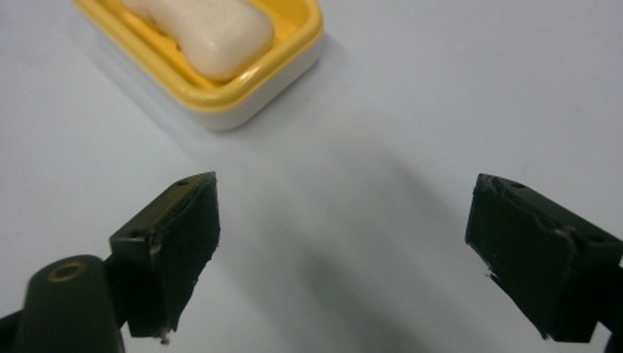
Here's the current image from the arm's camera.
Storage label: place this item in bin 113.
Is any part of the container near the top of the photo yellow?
Yes, the container's rim and interior are yellow.
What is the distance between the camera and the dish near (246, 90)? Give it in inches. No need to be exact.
Looks like 6 inches.
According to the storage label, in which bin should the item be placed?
The item should be placed in bin 113.
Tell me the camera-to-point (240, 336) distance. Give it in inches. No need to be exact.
6 inches, roughly.
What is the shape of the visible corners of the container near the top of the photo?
The visible corners of the container are rounded.
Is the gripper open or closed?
The gripper is open.
